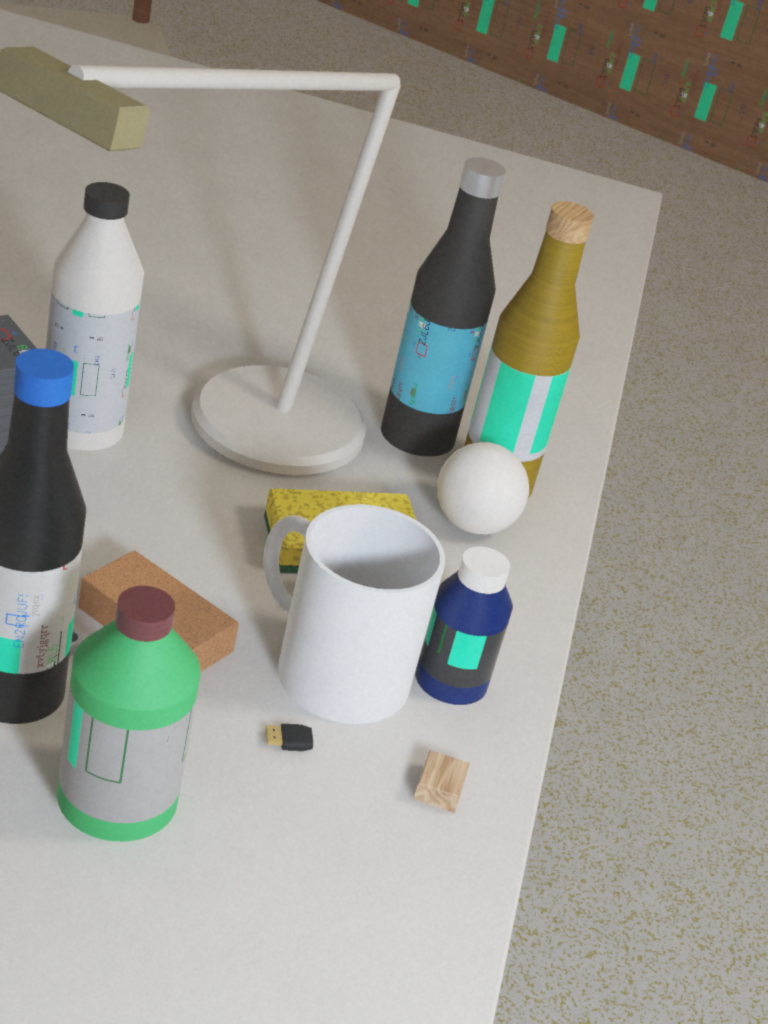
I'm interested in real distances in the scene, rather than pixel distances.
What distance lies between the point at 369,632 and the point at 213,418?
1.030ft

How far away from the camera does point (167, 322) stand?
4.562 feet

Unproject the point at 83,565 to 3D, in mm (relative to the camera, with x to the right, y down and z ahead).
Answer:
(-199, 35, 1118)

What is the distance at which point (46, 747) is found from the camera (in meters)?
0.979

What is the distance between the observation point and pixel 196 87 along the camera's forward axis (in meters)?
1.000

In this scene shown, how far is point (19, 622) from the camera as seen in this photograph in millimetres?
943

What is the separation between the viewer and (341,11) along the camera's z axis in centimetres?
425.9

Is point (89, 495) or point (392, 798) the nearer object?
point (392, 798)

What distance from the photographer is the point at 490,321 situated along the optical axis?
1502 mm

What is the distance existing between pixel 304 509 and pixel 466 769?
0.816 feet

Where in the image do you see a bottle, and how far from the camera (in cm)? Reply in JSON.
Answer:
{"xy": [38, 540], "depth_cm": 91.1}

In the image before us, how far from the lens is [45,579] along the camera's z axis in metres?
0.930

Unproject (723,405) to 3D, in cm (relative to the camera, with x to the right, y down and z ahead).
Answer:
(60.7, -19.1, 301.6)

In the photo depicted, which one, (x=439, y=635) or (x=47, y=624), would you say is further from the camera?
(x=439, y=635)

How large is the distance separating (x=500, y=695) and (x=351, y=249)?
599 mm

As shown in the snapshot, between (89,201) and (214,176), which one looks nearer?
(89,201)

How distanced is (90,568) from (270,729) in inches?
7.28

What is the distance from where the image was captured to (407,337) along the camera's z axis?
4.144 ft
